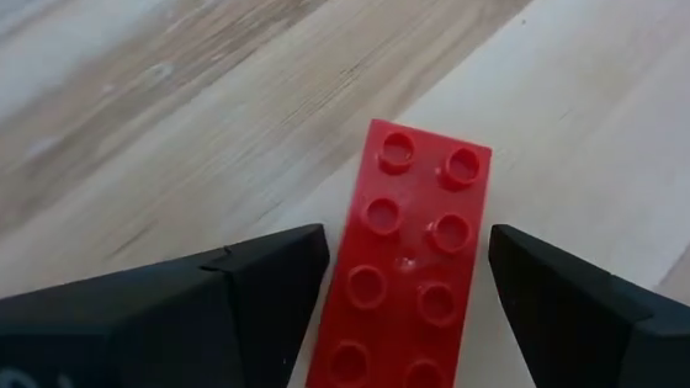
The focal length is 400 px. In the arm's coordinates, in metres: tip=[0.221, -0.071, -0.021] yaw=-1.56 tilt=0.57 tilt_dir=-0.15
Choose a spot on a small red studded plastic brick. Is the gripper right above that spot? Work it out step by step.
Small red studded plastic brick: at (388, 343)
Where the gripper would land: (400, 244)
Error right in the image ≈ -0.006 m
Error up in the image ≈ -0.023 m
Image right, in the arm's axes = (cos(yaw), sin(yaw)) = (cos(-1.56), sin(-1.56)) = (0.011, -1.000)
Image up, in the arm's axes = (-sin(yaw), cos(yaw)) = (1.000, 0.011)
Move = error right × image right + error up × image up = -0.006 × (0.011, -1.000) + (-0.023) × (1.000, 0.011) = (-0.023, 0.006) m
Target = tip + move = (0.221, -0.071) + (-0.023, 0.006) = (0.198, -0.065) m
Length of the move = √((-0.023)² + 0.006²) = 0.024 m
Lined up (within 0.02 m)? 0.024 ≥ 0.02, so no
